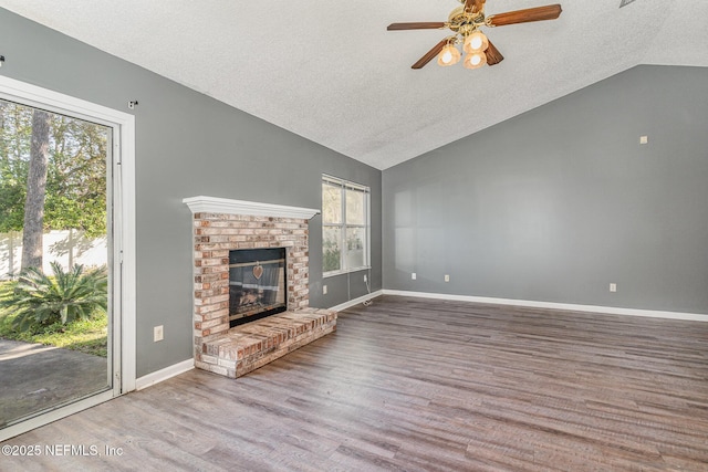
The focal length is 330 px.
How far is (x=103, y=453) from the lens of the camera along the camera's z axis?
5.88 feet

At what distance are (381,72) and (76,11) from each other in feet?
7.92

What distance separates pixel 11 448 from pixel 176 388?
890mm

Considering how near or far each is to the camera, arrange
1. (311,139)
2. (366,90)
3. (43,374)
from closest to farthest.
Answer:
(43,374) < (366,90) < (311,139)

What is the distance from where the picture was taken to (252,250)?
3.64 m

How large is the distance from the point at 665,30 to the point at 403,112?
9.93 feet

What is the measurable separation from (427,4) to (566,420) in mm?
3132

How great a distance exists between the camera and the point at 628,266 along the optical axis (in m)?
4.80

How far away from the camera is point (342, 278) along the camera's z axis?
530cm

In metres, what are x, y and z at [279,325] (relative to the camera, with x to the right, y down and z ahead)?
(-0.76, 0.92, 3.42)

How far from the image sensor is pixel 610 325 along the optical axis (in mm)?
4234

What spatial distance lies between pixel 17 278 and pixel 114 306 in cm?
59

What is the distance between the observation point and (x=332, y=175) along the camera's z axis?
5066 mm

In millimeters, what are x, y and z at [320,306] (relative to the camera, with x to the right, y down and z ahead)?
(-479, 1006, 4754)

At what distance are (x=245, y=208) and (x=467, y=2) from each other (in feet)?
7.92

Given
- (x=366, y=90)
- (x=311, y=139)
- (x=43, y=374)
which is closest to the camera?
(x=43, y=374)

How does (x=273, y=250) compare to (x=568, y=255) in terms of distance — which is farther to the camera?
(x=568, y=255)

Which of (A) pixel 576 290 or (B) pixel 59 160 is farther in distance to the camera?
(A) pixel 576 290

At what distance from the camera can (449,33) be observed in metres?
3.08

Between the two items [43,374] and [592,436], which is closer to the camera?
[592,436]

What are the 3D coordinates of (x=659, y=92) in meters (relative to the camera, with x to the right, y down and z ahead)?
(4.22, -1.99, 4.62)

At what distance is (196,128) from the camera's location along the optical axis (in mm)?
3023

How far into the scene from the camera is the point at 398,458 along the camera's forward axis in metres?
1.74
